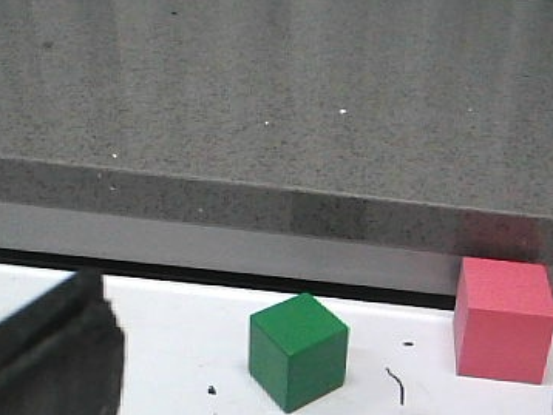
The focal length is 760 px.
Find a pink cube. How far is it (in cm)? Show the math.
Pixel: (504, 304)
Edges: (499, 378), (511, 262)
Apparent span = √((511 - 499)² + (378 - 262)²) = 117 px
Real span ≈ 8.1 cm
Depth = focal length × real span / apparent span = 760 × 8.1 / 117 = 52.6 cm
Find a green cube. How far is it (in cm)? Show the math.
Pixel: (298, 341)
Edges: (250, 373), (346, 326)
Apparent span = √((346 - 250)² + (373 - 326)²) = 107 px
Real span ≈ 7.4 cm
Depth = focal length × real span / apparent span = 760 × 7.4 / 107 = 52.6 cm
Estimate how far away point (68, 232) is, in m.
0.598
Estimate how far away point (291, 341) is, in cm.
47.9
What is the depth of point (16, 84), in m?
0.688
